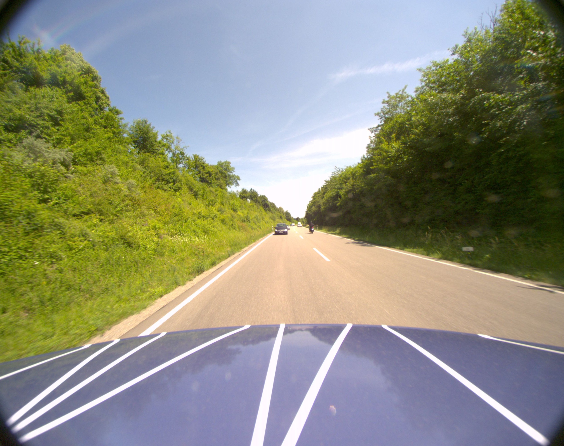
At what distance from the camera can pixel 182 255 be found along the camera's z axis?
11.8 metres

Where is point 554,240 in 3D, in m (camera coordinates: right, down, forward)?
(10.30, 0.60, 7.53)

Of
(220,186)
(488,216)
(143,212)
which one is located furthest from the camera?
(220,186)

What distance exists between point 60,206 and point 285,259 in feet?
34.5

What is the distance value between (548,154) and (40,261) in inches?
710

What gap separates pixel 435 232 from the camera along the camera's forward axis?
13473 mm

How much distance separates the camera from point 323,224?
6323cm

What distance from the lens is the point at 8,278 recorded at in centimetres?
484

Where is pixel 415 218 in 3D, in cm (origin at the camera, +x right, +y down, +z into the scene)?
(1060, -52, 1591)

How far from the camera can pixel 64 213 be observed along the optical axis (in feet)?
27.8

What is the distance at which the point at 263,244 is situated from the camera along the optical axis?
52.3 ft

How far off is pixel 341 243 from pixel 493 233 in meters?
8.17

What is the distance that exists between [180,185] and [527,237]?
31.5m

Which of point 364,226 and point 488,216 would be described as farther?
point 364,226

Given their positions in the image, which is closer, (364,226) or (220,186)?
(364,226)

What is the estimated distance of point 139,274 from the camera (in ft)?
24.4

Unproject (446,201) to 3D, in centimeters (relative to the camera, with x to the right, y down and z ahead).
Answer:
(1052, -156, 1277)

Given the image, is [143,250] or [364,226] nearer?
[143,250]

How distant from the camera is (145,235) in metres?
10.9

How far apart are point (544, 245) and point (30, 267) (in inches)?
675

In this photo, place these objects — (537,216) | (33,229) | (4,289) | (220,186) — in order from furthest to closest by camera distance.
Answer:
(220,186)
(537,216)
(33,229)
(4,289)

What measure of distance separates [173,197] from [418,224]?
23.9 metres

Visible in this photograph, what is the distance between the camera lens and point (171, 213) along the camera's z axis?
16.3 metres
